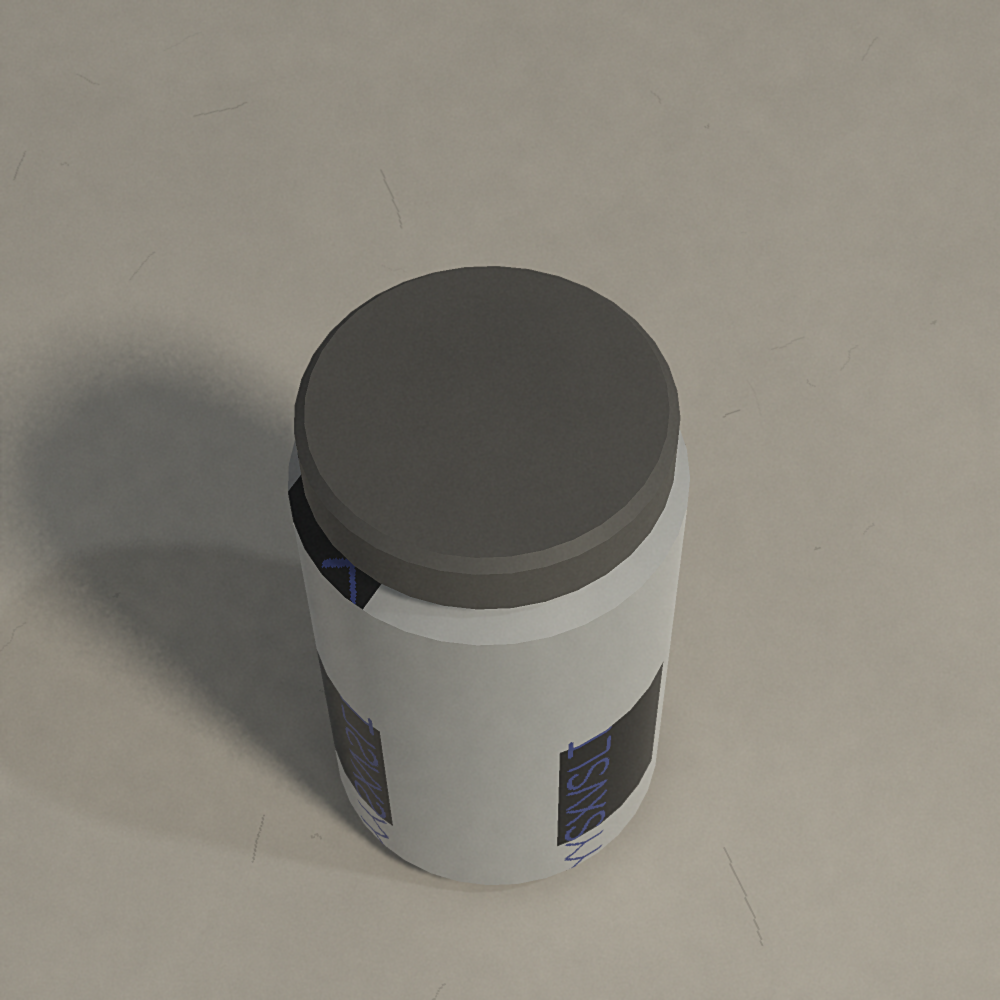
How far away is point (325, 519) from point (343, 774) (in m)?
0.107

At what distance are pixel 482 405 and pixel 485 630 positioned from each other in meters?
0.039

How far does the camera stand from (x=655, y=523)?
327 millimetres

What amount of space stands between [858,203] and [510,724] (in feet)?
0.791

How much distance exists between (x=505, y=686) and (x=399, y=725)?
0.101 ft

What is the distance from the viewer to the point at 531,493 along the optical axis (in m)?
0.315

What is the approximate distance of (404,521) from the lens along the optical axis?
31.2 centimetres

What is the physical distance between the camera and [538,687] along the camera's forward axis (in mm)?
336

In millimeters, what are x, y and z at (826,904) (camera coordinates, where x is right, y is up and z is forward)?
(71, -88, 410)

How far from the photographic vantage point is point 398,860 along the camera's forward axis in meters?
0.417

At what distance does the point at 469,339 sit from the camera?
1.097 ft

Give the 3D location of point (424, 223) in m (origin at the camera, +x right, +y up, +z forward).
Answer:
(-0.021, 0.077, 0.525)

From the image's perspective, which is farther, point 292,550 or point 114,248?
point 114,248

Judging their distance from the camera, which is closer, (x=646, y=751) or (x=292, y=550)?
(x=646, y=751)

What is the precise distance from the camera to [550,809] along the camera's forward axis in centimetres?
38.0

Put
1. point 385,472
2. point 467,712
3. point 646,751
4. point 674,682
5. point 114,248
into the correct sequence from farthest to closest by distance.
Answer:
point 114,248
point 674,682
point 646,751
point 467,712
point 385,472

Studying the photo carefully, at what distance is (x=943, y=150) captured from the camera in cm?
53.8
